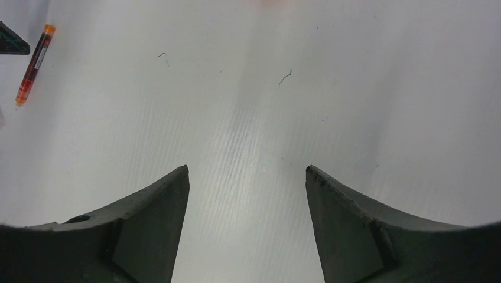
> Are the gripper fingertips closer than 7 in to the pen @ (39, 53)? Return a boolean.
false
